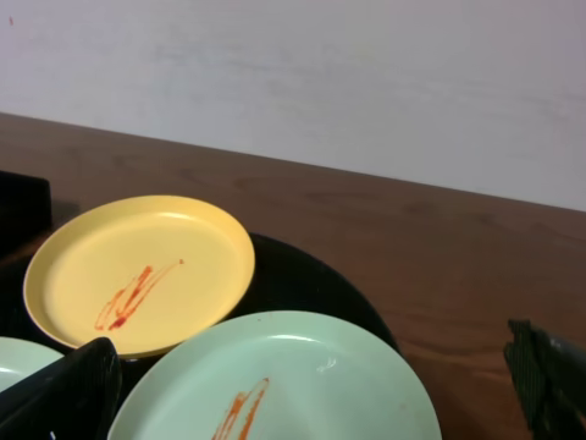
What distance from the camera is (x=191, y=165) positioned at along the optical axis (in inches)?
23.52

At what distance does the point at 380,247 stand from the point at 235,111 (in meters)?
0.323

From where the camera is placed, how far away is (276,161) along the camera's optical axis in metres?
0.627

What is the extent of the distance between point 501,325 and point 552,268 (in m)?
0.136

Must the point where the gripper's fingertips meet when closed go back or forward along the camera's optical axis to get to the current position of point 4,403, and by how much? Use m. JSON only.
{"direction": "back", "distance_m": 0.029}

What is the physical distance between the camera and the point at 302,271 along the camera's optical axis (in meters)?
0.374

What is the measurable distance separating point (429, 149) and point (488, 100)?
0.323 ft

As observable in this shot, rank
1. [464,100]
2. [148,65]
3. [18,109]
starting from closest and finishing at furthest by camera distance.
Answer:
[464,100] < [148,65] < [18,109]

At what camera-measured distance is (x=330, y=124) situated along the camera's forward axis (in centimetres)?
58.4

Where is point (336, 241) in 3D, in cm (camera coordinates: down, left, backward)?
(2.4, -4.9, -44.4)

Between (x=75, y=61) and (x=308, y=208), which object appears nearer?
(x=308, y=208)

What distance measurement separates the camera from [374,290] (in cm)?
37.7

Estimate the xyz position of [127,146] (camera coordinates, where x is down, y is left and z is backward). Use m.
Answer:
(-0.120, 0.268, -0.647)

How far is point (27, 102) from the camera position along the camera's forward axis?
2.348ft

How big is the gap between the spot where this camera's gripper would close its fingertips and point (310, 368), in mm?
192

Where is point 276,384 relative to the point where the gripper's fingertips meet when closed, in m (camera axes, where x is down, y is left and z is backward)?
(0.075, 0.013, -0.170)

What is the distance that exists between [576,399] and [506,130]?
0.537 m

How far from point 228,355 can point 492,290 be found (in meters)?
0.267

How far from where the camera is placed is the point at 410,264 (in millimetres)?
416

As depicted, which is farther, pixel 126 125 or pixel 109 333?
pixel 126 125

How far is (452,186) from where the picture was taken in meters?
0.582

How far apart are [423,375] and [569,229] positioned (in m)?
0.352

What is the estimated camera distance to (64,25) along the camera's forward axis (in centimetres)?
62.5

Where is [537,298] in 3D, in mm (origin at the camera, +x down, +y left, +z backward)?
(77, -239, -378)

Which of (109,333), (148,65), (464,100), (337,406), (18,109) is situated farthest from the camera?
(18,109)

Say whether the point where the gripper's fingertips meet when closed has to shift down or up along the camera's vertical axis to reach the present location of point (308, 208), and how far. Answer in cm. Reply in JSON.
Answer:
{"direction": "up", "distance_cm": 4.9}

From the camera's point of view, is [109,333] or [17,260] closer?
[109,333]
